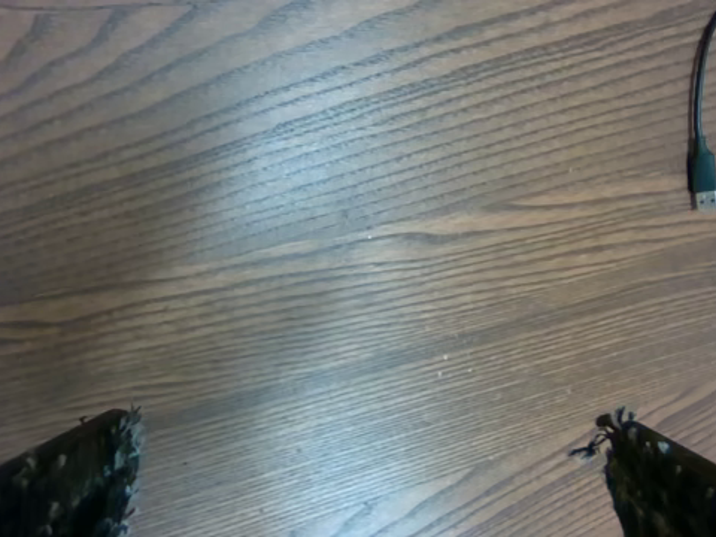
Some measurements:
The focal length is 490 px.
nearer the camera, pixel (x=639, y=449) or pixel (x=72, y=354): Pixel (x=639, y=449)
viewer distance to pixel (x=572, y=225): 0.302 meters
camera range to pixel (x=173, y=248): 0.243 meters
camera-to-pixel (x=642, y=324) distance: 0.329 meters
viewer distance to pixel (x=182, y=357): 0.251 meters
